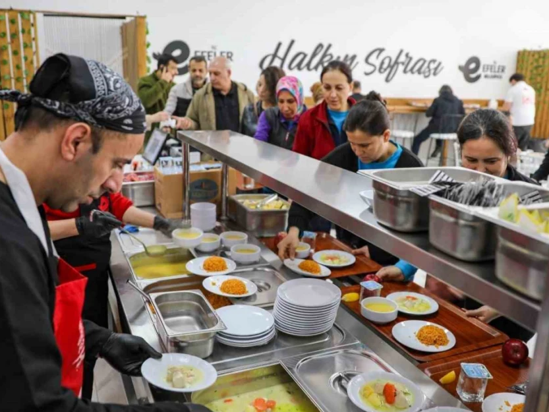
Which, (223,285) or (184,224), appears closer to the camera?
(223,285)

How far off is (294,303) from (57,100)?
98 cm

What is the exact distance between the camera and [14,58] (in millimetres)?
5680

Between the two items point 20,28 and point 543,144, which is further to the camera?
point 543,144

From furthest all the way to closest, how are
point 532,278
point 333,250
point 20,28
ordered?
point 20,28, point 333,250, point 532,278

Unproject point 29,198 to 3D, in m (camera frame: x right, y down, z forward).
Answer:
(-0.50, -0.01, 1.01)

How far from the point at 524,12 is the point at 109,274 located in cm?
1023

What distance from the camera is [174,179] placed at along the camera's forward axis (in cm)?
292

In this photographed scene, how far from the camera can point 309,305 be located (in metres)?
1.64

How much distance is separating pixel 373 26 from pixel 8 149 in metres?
8.14

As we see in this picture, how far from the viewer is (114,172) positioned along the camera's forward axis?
4.08 feet

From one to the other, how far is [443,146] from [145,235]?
23.6 ft

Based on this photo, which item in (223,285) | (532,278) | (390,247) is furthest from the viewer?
(223,285)

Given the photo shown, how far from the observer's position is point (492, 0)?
931 cm

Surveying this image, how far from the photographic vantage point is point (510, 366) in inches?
61.8

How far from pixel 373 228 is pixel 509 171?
1.35 m

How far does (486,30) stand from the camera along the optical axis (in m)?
9.43

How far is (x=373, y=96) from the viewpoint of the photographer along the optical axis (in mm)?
3205

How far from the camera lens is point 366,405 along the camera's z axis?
4.35ft

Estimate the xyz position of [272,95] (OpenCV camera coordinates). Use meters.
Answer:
(-0.02, -0.94, 4.18)

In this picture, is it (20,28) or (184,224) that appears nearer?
(184,224)

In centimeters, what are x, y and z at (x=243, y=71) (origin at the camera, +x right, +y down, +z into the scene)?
(-47, -204, 746)

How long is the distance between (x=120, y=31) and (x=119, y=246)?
460cm
